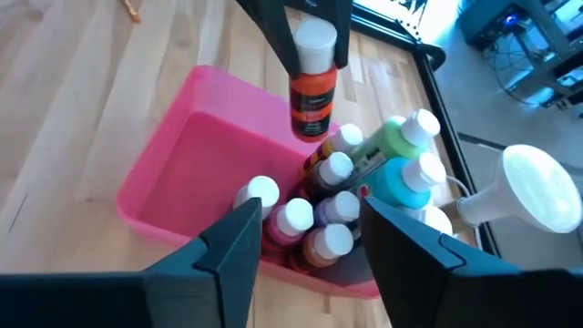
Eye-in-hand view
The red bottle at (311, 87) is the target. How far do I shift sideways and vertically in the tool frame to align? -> 0.3 centimeters right, 3.5 centimeters up
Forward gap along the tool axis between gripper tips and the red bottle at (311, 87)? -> 9.2 centimeters
